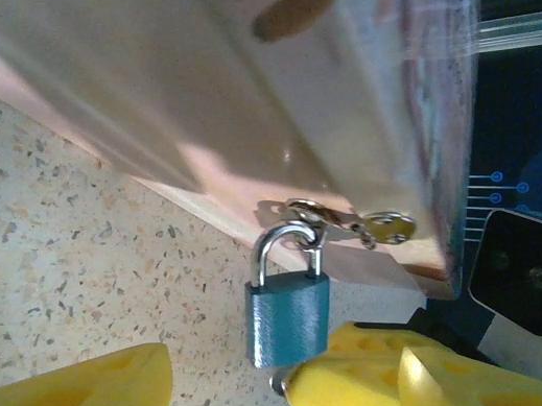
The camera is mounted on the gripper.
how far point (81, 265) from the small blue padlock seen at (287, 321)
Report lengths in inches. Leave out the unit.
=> 2.3
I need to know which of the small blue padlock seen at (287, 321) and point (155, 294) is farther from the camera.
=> point (155, 294)
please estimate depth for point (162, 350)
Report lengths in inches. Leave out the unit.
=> 3.4
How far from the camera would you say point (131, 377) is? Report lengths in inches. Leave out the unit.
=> 2.8
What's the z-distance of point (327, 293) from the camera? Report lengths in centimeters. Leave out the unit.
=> 11.8
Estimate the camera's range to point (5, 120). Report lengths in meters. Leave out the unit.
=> 0.096
